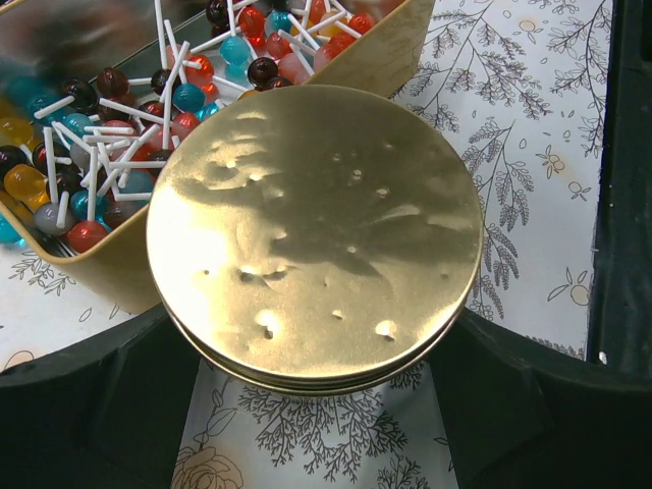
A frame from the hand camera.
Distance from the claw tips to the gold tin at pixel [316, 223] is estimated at 6.0 cm.
